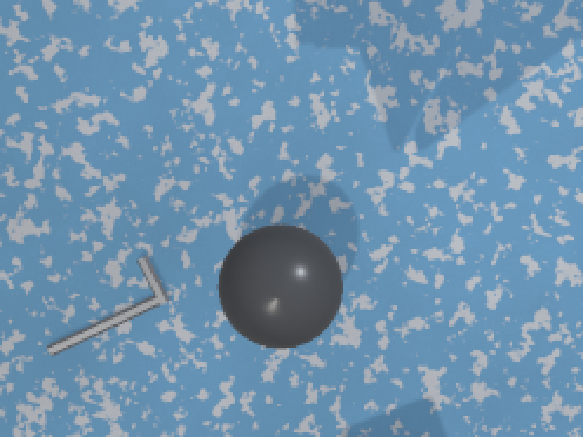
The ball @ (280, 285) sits 21.3 centimetres from the camera.
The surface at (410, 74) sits 25.0 centimetres from the camera.
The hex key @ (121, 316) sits 25.0 centimetres from the camera.
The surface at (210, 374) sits 25.5 centimetres from the camera.
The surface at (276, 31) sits 24.9 centimetres from the camera.
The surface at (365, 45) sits 24.9 centimetres from the camera.
